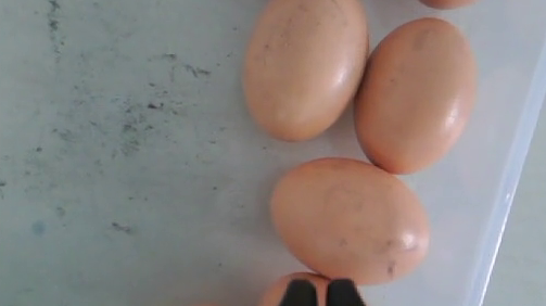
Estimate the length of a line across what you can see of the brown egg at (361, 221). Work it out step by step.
Real size ≈ 5.4 cm
Edges: (274, 221), (428, 221)
Size in pixels = 428 − 274 = 154 px
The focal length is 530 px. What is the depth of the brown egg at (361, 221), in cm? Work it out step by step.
Depth = focal length × real size ÷ size in pixels = 530 × 5.4 ÷ 154 = 18.6 cm
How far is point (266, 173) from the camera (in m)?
0.209
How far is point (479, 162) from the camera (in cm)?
22.9
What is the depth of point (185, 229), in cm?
20.2
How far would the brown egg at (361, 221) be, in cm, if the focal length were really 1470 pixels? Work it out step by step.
Depth = focal length × real size ÷ size in pixels = 1470 × 5.4 ÷ 154 = 51.5 cm
